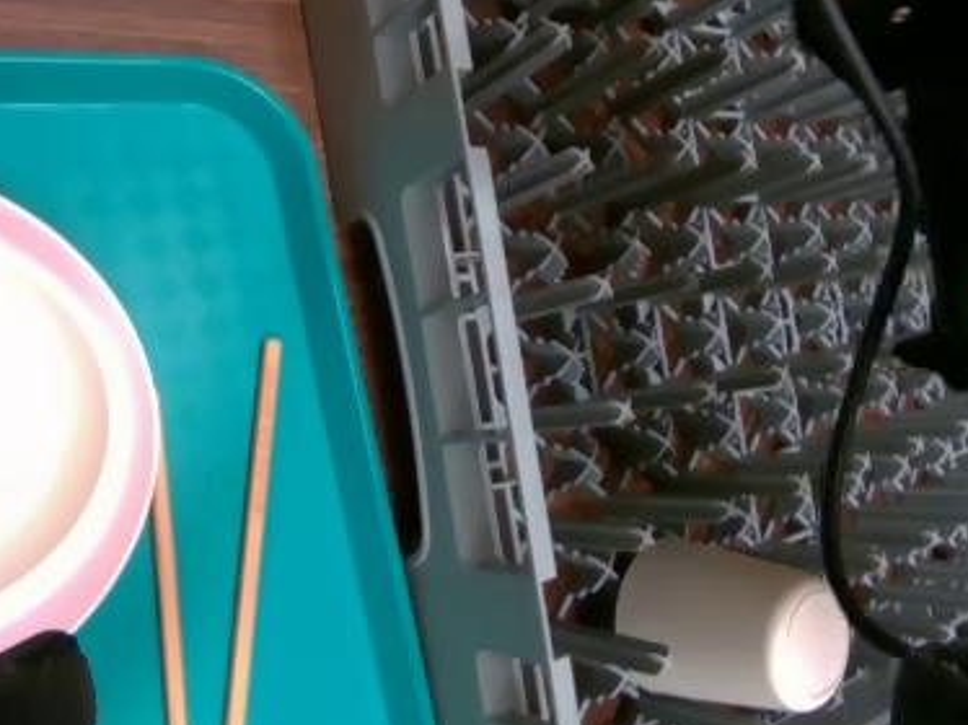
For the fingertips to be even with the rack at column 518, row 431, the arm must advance 19.5 cm.
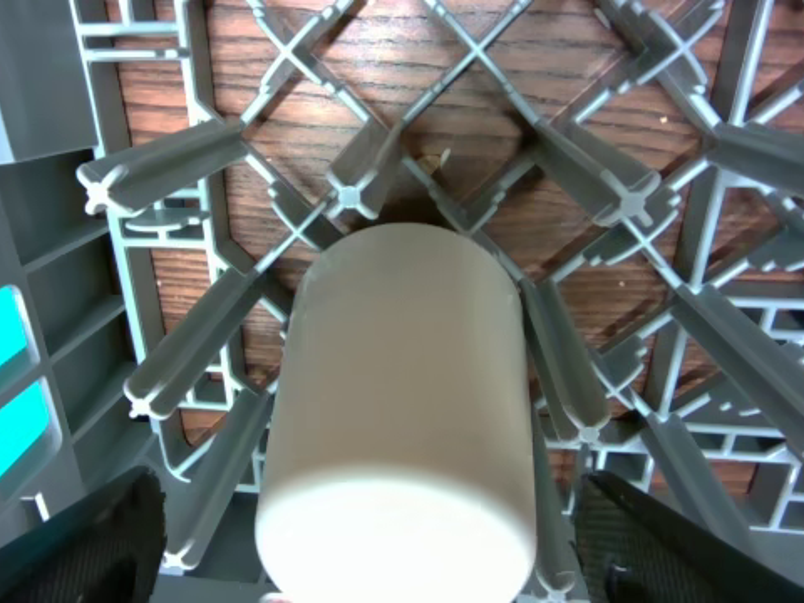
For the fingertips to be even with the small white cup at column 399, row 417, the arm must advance 1.6 cm.
